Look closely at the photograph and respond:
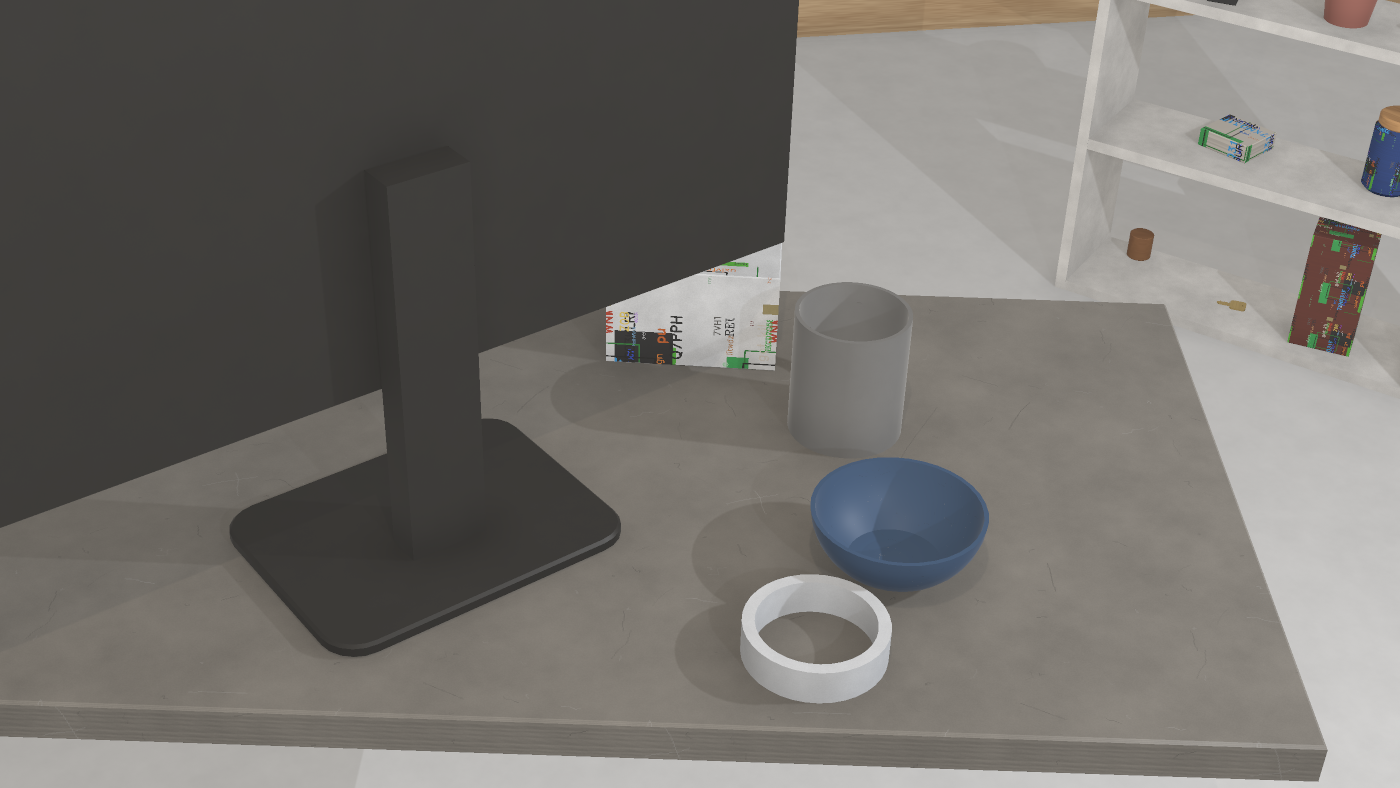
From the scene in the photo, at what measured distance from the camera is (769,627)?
1172 millimetres

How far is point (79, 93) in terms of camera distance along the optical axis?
93.8cm

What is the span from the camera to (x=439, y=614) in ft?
3.805

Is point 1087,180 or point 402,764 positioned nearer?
point 402,764

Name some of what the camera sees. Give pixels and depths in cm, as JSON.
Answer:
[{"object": "monitor", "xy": [359, 254], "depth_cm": 109.4}, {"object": "bowl", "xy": [898, 522], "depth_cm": 125.2}]

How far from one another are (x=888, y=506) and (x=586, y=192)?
0.293m

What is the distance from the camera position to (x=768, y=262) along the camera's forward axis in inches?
54.78

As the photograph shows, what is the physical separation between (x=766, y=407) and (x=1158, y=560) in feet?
1.006

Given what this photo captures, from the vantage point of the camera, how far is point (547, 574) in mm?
1204

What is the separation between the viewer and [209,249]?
102.8cm

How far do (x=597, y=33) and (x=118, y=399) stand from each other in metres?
0.354

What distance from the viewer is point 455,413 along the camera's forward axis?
1.164m

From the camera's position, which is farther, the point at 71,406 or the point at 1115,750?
the point at 1115,750

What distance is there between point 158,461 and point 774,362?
19.87 inches

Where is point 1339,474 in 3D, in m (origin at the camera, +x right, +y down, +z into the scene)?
(0.847, 0.107, 2.472)

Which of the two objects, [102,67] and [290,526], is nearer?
[102,67]

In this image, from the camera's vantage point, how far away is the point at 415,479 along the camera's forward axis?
116.8 centimetres

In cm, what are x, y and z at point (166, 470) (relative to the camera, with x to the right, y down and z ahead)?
(-36.9, 5.3, 129.0)
